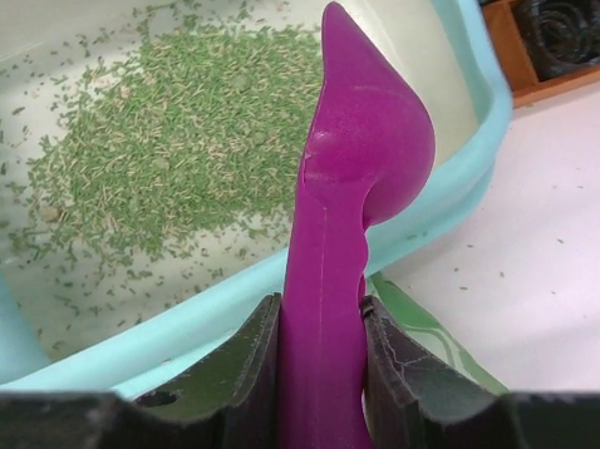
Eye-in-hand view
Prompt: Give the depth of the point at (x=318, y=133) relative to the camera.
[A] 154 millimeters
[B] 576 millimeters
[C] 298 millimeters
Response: A

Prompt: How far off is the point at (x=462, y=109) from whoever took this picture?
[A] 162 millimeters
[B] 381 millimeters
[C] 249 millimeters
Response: B

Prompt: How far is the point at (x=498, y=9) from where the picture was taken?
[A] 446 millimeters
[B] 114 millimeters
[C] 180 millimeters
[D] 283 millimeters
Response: A

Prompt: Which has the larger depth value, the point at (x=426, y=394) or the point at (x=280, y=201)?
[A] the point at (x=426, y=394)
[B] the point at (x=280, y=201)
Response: B

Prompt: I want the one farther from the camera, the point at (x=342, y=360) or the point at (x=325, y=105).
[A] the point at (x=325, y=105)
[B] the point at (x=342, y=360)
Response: A

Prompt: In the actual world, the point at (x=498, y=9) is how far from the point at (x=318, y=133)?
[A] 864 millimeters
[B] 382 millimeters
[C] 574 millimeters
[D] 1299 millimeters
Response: B

